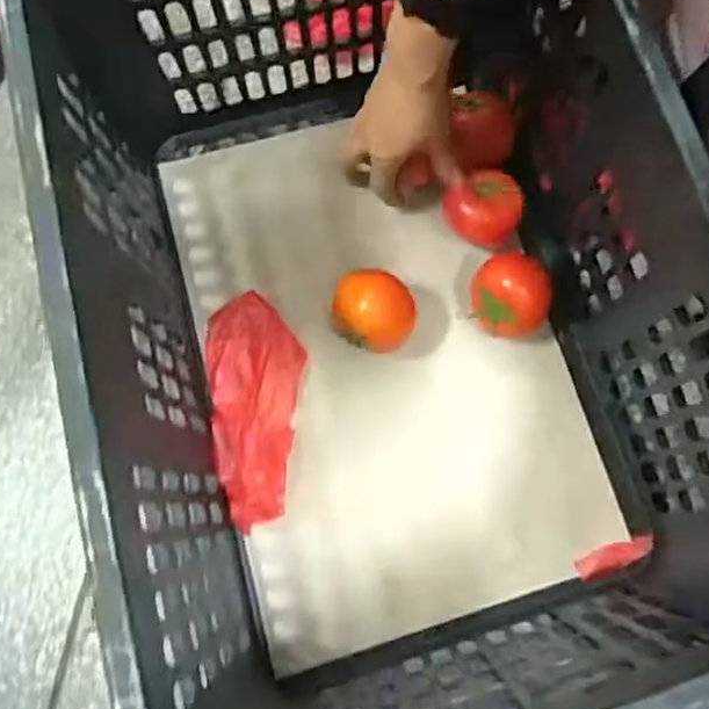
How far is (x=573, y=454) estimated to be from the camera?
620mm

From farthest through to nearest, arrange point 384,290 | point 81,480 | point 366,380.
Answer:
point 366,380, point 384,290, point 81,480

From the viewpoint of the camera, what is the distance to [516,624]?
1.780 ft

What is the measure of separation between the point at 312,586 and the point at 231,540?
0.077m

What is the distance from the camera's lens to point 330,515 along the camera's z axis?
2.015 ft

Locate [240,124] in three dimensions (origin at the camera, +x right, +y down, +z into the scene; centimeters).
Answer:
(-10.1, -20.9, 67.0)

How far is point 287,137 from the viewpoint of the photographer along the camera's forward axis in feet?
2.147

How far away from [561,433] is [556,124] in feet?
0.823

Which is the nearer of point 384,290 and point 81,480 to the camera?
point 81,480

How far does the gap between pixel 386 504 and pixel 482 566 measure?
0.289 feet

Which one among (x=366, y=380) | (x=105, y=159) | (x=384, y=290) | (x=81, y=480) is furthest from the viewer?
(x=366, y=380)

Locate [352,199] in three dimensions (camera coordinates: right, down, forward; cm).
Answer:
(0.0, -13.7, 64.5)

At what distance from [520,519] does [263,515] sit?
0.664ft

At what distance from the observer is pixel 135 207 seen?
0.571 meters

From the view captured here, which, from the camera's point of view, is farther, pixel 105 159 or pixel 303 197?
pixel 303 197

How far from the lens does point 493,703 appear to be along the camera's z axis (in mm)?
400

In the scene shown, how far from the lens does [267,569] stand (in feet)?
1.956

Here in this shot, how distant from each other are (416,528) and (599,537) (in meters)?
0.144

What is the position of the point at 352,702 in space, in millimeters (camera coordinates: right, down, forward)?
(1, 215, 502)

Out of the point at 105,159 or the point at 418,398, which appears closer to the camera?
the point at 105,159

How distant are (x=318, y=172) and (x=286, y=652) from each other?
0.380 m

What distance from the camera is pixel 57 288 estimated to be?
0.379 metres

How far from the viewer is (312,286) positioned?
0.634 meters
